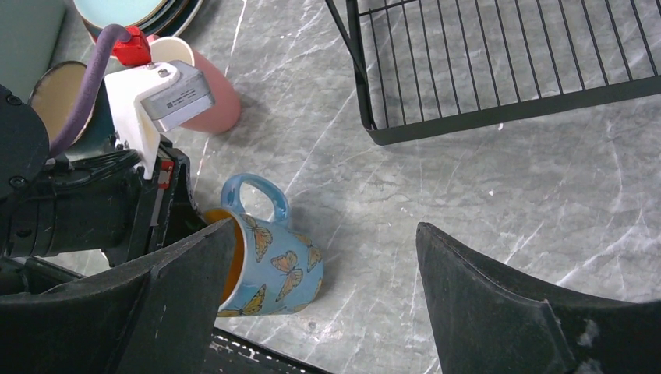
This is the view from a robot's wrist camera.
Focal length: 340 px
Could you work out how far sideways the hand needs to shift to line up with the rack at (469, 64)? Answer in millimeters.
Right 143mm
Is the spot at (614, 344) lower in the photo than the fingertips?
Yes
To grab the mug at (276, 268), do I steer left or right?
Left
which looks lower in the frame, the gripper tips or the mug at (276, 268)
The mug at (276, 268)
